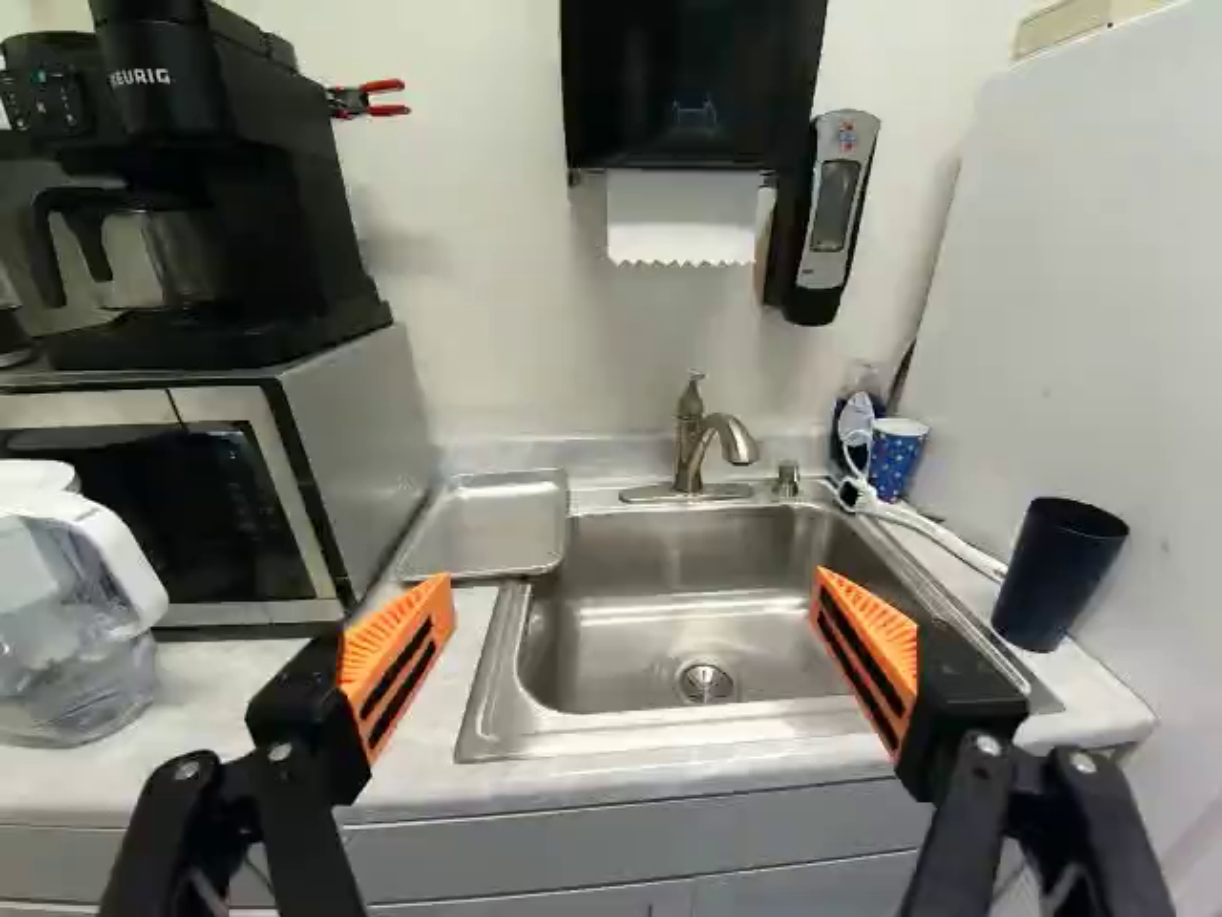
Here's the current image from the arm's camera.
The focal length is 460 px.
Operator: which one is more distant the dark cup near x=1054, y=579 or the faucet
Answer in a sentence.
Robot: Depth comparison of the dark cup near x=1054, y=579 and the faucet: the farther is the faucet.
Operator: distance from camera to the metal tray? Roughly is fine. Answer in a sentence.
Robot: The estimated depth of the metal tray from the camera is 78 centimeters.
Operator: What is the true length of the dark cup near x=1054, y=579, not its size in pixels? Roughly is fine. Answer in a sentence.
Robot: The length of the dark cup near x=1054, y=579 is about 18 centimeters.
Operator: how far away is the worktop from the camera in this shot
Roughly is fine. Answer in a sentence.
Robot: From where the picture was taken, the worktop is about 43 centimeters away.
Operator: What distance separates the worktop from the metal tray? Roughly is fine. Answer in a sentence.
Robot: The actual distance between the worktop and the metal tray is close to 55 centimeters.
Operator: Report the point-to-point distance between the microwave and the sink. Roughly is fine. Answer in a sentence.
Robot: Taking depth into account, the microwave and the sink are 53 centimeters apart.
